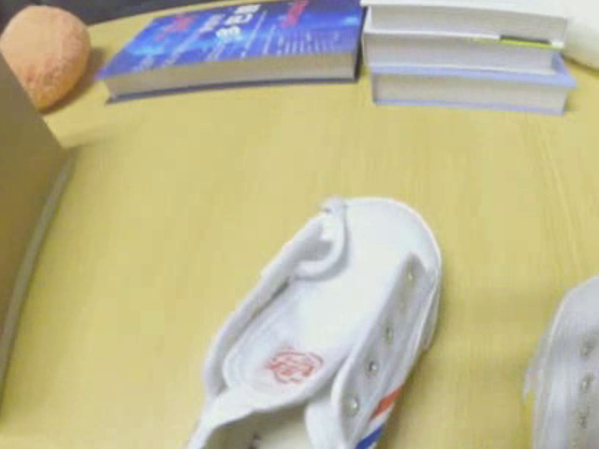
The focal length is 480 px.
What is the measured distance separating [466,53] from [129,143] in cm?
29.4

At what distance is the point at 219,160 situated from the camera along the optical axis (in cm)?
36.7

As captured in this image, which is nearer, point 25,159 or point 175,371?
point 175,371

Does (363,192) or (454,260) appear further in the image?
(363,192)

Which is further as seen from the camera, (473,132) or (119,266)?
(473,132)

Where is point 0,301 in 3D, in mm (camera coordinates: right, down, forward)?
(-213, 52, 290)

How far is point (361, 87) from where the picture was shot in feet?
1.360

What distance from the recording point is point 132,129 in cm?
42.1

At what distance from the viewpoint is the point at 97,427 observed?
0.229 meters

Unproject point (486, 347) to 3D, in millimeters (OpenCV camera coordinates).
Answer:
(97, 71, 228)

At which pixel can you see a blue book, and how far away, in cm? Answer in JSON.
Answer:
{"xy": [235, 41], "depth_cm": 44.5}

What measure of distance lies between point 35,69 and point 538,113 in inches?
19.67

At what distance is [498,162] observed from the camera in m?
0.324

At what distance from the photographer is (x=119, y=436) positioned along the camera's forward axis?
224 mm

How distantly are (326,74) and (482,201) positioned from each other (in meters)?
0.206

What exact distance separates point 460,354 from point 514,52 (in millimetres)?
278

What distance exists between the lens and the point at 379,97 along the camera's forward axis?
0.390m

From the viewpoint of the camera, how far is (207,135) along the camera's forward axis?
393mm
